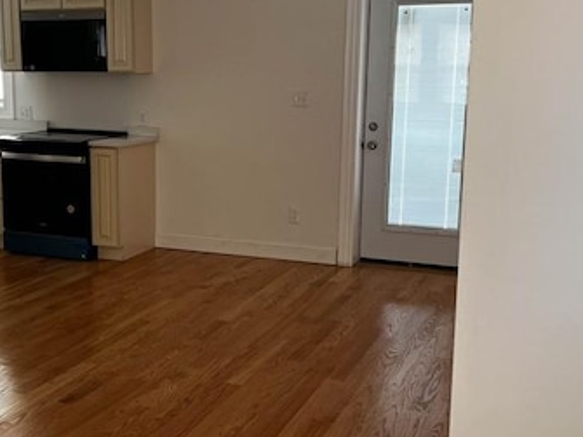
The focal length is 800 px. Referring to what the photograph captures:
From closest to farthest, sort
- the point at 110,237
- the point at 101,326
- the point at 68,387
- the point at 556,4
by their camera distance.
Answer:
the point at 556,4 → the point at 68,387 → the point at 101,326 → the point at 110,237

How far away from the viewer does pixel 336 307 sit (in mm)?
4741

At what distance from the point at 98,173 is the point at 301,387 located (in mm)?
2684

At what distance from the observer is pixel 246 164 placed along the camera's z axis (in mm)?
5851

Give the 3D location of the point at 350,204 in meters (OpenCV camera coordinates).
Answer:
(0.40, -0.10, 5.66)

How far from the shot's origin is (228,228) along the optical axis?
5973 mm

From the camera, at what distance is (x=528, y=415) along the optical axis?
175 centimetres

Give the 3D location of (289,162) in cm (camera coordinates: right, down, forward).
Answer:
(-2, -40, 575)

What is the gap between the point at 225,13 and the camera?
18.7 feet

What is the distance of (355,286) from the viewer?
5.22m

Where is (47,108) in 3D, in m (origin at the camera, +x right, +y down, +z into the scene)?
(-1.97, -0.89, 6.33)

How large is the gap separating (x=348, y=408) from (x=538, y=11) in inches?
82.8

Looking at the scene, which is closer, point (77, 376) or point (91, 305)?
point (77, 376)

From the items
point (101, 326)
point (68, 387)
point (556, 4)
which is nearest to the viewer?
point (556, 4)

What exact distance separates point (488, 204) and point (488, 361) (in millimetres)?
333

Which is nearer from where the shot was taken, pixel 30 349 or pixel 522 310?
pixel 522 310

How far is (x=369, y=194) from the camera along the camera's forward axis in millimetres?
5812

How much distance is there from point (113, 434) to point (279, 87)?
326 centimetres

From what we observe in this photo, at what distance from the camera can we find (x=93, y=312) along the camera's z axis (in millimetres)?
4492

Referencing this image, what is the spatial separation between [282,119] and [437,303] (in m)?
1.73

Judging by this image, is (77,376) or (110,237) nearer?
(77,376)

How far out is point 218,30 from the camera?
5747 millimetres

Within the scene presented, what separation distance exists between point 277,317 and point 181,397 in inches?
48.0
